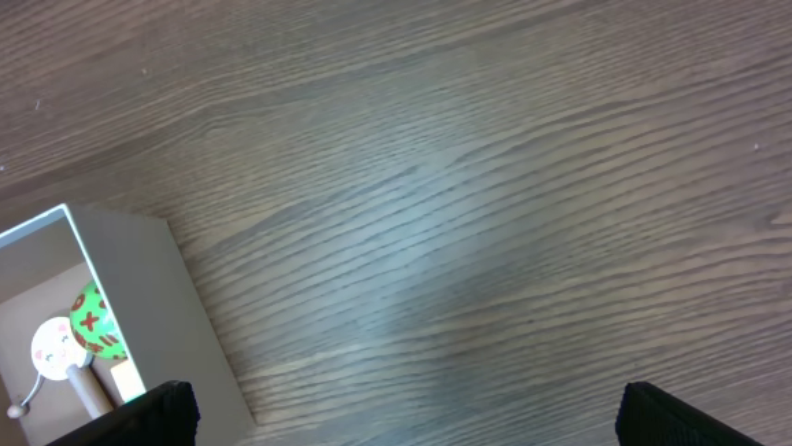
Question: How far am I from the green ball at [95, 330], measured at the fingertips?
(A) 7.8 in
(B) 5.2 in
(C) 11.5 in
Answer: (C) 11.5 in

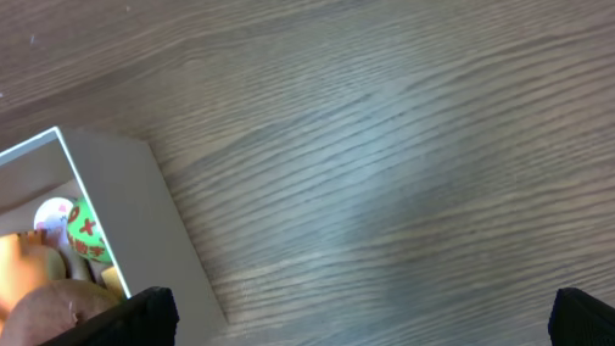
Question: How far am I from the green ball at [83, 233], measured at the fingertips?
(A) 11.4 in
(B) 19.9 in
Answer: (A) 11.4 in

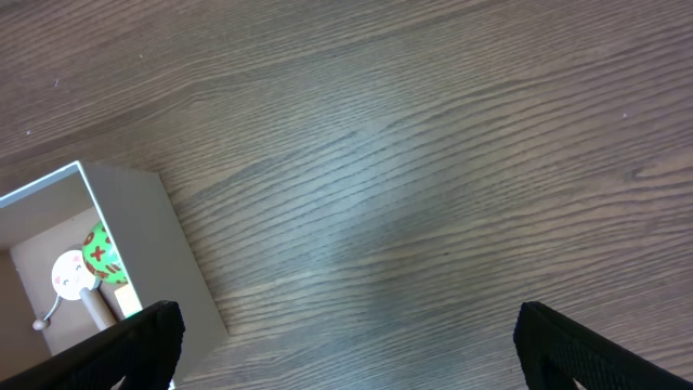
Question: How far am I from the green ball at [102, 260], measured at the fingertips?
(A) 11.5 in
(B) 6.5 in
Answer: (A) 11.5 in

